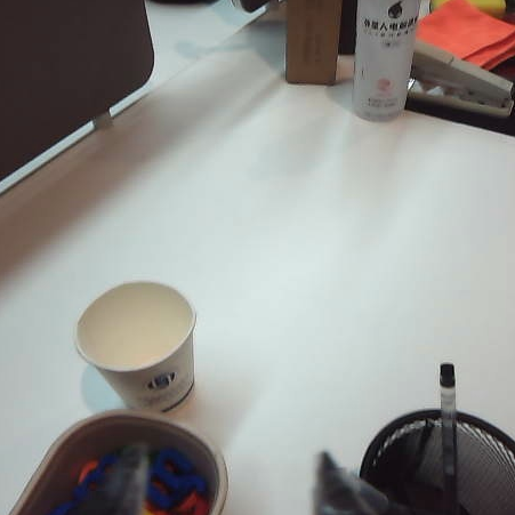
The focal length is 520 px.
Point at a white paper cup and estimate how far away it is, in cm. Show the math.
Position in the image: (136, 331)
Edges: (76, 345), (192, 347)
Apparent size = √((192 - 76)² + (347 - 345)²) = 116 px
Actual size ≈ 7.1 cm
Distance = focal length × actual size / apparent size = 520 × 7.1 / 116 = 31.8 cm
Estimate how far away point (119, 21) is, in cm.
58.4
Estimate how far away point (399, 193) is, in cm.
54.5
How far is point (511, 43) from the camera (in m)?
0.690
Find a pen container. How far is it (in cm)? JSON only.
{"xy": [504, 497], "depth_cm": 26.9}
